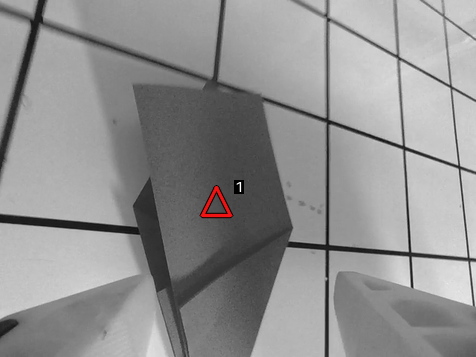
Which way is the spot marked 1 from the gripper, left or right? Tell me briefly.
That's left.

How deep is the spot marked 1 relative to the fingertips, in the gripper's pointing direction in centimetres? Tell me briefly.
The spot marked 1: 7.5 cm.

